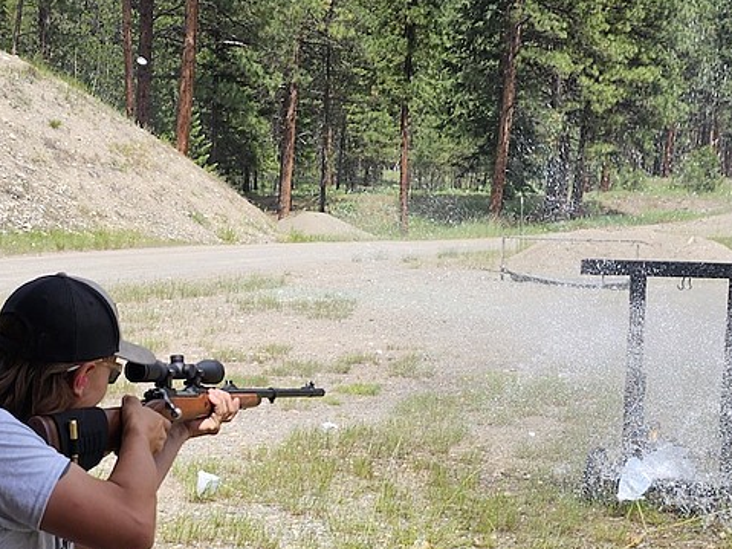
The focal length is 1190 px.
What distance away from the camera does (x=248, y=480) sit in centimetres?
920

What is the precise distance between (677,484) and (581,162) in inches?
1626

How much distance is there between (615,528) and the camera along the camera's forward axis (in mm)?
8248

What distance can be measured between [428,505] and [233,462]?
1.95 metres

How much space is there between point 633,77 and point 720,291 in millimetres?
23199

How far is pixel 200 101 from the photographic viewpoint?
52829 mm

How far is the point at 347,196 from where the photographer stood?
55.0 m

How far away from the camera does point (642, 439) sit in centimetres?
916

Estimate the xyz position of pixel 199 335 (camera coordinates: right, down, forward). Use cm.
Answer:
(-222, 81, 1576)

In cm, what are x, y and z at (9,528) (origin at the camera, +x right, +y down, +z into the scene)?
(-65, 46, 210)

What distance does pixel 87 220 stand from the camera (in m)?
32.1

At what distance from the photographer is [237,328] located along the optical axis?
656 inches

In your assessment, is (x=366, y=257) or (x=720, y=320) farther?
(x=366, y=257)

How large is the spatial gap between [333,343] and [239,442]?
5422 millimetres

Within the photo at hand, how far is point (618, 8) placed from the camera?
46.3 meters

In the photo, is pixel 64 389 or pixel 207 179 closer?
pixel 64 389

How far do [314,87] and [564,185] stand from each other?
11.9 meters

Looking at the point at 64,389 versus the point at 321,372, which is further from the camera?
the point at 321,372

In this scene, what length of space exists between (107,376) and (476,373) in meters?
11.7

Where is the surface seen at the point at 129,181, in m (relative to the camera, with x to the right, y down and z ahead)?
(-7.10, -2.79, 35.55)

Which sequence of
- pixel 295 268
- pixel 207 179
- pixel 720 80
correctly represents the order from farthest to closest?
1. pixel 720 80
2. pixel 207 179
3. pixel 295 268

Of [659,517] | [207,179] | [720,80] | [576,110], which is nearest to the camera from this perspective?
[659,517]

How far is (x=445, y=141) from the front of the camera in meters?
74.4
